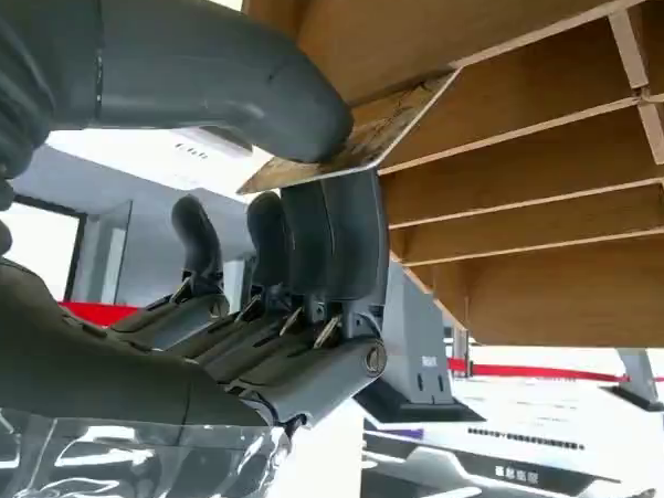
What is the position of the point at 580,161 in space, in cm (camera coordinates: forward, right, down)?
(14.3, 7.5, -2.6)

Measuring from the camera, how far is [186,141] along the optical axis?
0.956 ft

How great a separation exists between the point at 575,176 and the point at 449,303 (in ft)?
0.33

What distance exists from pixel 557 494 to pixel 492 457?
104.1cm

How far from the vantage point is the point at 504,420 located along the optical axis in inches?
290.87

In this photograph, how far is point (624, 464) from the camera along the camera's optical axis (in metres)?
6.19

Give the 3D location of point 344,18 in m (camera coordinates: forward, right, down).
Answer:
(0.165, 0.004, -0.080)

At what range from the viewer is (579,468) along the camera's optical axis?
652.1cm

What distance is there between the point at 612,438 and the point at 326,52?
7.75 metres

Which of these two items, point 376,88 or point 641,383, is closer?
point 376,88

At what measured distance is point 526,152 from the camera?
156mm

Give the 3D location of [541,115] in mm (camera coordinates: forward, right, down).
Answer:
(129, 57, -37)

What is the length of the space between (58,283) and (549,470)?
22.512 feet

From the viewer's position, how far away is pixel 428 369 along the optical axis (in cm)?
143.9

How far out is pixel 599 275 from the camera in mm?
199

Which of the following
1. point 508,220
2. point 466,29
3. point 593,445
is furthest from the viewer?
point 593,445

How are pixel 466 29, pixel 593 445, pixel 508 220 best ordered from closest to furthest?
pixel 466 29 → pixel 508 220 → pixel 593 445

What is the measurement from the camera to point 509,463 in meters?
7.19

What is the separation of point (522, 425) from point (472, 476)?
1187mm

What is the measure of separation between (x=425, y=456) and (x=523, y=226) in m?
8.88

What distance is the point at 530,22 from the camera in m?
0.11

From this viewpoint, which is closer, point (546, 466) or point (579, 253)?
point (579, 253)
